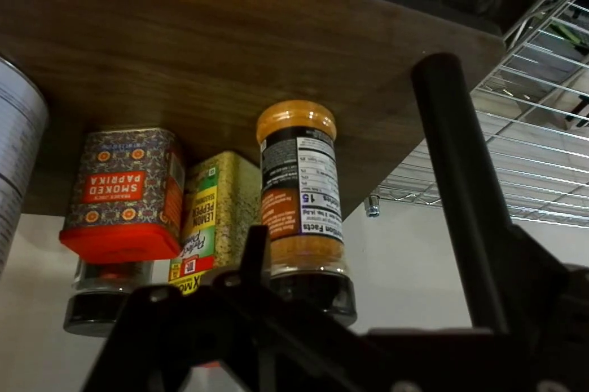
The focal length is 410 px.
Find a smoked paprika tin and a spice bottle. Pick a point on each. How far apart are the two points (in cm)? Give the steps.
Smoked paprika tin: at (122, 221), depth ~ 25.1 cm
Spice bottle: at (295, 124), depth ~ 25.7 cm
Difference in the image plane ~ 12.1 cm
Depth difference = 25.7 - 25.1 = 0.6 cm
Straight-line distance = sqrt(difference in the image plane**2 + depth difference**2) = sqrt(12.1**2 + 0.6**2) = 12.1 cm
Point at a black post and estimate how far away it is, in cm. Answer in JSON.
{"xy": [471, 195], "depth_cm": 19.3}
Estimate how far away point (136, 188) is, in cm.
26.2
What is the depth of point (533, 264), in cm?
13.3
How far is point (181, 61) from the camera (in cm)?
23.4
